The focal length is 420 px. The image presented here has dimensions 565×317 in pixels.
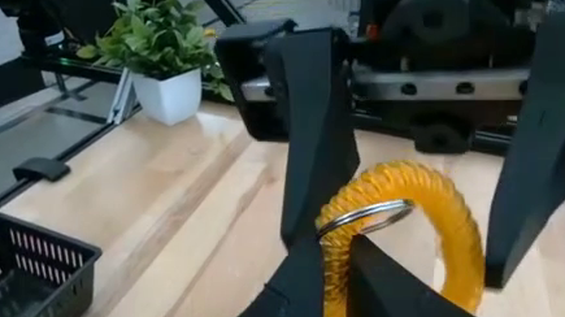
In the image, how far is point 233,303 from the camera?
0.330m

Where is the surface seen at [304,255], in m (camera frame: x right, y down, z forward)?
(0.005, 0.021, 0.089)

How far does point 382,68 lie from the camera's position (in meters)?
0.166

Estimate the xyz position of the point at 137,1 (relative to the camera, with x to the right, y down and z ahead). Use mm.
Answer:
(-171, -183, 504)

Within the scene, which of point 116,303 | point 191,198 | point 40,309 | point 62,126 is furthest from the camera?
point 62,126

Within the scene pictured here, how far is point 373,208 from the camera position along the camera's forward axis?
10.0cm

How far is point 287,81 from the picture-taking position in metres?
0.155

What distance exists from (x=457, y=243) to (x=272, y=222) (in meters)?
0.316

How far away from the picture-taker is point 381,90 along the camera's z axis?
0.165 metres

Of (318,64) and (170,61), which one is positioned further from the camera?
(170,61)

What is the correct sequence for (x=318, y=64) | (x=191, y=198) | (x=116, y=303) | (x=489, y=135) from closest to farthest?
(x=318, y=64), (x=116, y=303), (x=191, y=198), (x=489, y=135)

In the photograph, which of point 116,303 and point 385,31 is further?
point 116,303

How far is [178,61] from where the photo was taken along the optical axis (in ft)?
1.709

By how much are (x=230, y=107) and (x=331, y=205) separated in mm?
533

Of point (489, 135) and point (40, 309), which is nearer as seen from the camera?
point (40, 309)

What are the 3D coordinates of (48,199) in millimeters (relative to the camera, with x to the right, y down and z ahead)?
(-242, 43, 434)

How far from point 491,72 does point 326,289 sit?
104mm

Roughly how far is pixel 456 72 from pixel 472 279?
0.082 meters

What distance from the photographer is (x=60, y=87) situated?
2.689 meters

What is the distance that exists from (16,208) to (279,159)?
0.282 metres

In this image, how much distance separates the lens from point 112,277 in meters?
0.350

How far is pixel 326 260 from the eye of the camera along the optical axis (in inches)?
3.56

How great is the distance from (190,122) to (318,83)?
456mm
